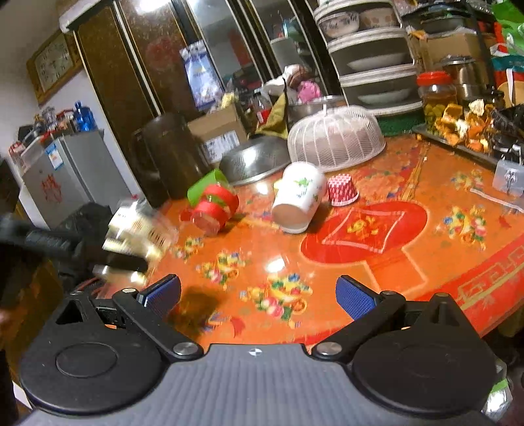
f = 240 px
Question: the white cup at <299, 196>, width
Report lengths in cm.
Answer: 6.1 centimeters

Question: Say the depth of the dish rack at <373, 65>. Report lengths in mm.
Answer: About 470 millimeters.

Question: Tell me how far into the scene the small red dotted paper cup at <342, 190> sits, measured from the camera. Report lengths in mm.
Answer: That's 333 millimeters.

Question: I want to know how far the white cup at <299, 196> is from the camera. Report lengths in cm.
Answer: 30.2 centimeters, roughly.

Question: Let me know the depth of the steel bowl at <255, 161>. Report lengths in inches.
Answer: Roughly 23.8 inches from the viewpoint.

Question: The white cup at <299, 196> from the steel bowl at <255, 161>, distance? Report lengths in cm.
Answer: roughly 33.0 centimeters

